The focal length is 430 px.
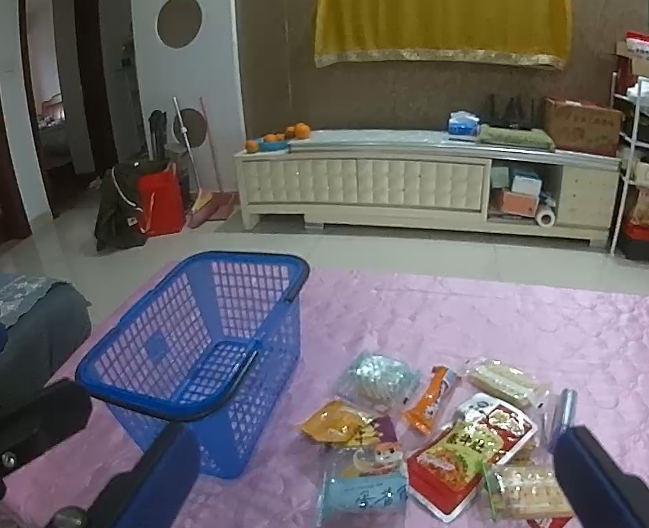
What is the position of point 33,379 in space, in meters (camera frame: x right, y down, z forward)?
(-0.607, 0.213, 0.694)

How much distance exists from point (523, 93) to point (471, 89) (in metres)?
0.245

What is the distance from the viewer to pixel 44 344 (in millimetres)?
737

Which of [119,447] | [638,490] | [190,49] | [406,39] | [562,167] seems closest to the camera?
[638,490]

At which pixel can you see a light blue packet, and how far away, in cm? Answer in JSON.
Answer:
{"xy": [365, 500], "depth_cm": 30.3}

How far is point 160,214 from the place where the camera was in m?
2.071

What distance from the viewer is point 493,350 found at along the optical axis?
0.498 meters

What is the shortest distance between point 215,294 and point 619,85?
190.7cm

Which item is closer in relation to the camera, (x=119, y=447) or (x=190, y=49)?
(x=119, y=447)

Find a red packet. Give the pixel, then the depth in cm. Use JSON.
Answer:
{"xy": [462, 459], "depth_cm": 34.0}

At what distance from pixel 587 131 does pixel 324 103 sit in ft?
4.057

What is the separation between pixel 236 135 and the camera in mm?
2175

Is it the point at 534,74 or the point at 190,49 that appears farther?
the point at 190,49

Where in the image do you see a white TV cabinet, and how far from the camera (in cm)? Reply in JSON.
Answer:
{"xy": [424, 189], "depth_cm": 171.8}

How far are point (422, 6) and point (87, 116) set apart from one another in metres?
3.063

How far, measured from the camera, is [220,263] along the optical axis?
1.737 ft

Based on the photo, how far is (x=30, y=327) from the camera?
0.716m

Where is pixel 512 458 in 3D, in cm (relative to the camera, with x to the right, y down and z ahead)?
(17.2, 17.9, 33.4)

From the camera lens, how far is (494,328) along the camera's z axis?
21.17 inches

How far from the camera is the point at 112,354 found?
0.390 meters

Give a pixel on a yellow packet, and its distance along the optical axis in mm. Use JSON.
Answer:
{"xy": [337, 424], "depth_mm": 407}

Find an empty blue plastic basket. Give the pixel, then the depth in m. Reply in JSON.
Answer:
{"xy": [209, 348], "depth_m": 0.554}

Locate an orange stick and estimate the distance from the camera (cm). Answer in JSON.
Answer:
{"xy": [430, 400], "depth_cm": 40.5}
